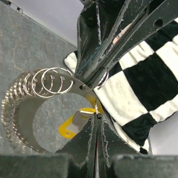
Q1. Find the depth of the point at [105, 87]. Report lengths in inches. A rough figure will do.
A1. 27

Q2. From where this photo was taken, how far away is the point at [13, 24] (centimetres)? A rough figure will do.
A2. 60

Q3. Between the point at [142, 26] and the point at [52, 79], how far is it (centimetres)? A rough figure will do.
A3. 8

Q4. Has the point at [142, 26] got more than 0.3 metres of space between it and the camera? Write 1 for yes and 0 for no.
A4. 0

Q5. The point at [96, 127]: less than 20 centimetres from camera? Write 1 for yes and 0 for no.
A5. 1

